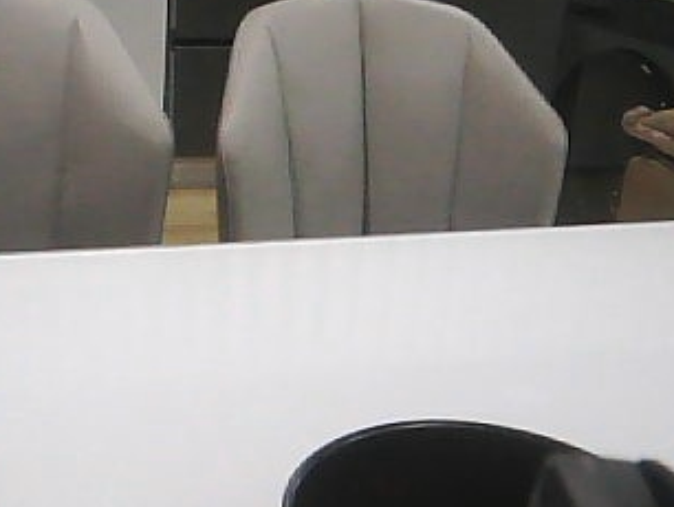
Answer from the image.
At what distance from the camera does the spot at pixel <390, 18> appear? Answer in a sentence. It's about 1.49 metres away.
Quick one: the spot at pixel <89, 69> or the spot at pixel <659, 131>, which is farther out from the camera? Answer in a sentence. That would be the spot at pixel <659, 131>.
How far is the spot at pixel <375, 139> from where the picture was taken? Tell me briefly. Looks like 1.48 metres.
Is the spot at pixel <487, 170> less than 1 metre from the camera? Yes or no? No
Between the spot at pixel <390, 18> and the spot at pixel <274, 426>, what's the distance? Answer in a sentence. It's about 0.93 metres.
